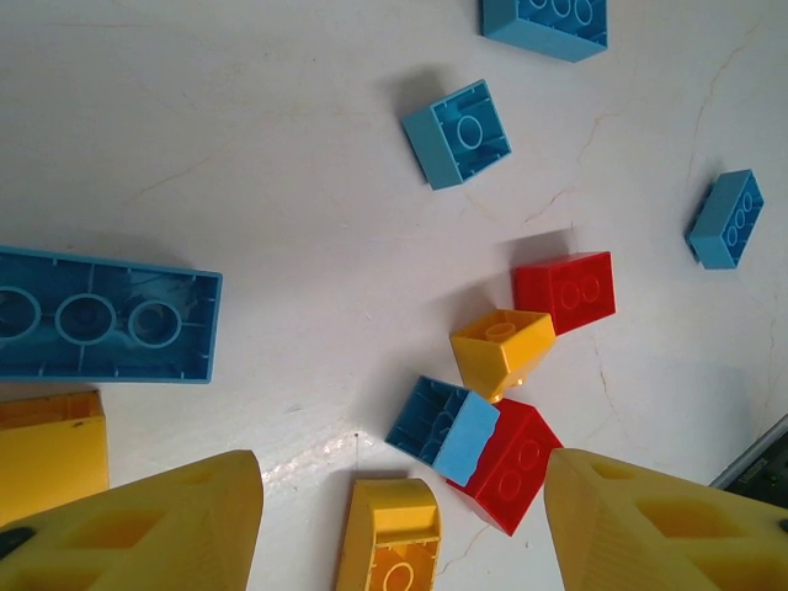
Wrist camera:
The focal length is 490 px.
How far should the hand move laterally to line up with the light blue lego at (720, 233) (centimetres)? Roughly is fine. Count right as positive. +20
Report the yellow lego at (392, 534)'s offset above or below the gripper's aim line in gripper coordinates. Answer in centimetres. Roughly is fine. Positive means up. -8
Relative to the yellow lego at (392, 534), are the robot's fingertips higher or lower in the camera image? higher
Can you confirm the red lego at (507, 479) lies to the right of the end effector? yes
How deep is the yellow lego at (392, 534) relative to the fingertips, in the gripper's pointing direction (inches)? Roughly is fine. 2
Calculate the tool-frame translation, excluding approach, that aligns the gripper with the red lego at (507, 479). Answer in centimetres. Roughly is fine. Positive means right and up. [+5, -9]
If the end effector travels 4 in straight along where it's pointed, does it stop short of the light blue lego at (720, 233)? yes
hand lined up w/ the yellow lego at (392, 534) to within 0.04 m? no
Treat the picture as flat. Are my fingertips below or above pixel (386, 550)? above
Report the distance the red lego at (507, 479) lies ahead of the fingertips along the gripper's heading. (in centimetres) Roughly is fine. 8
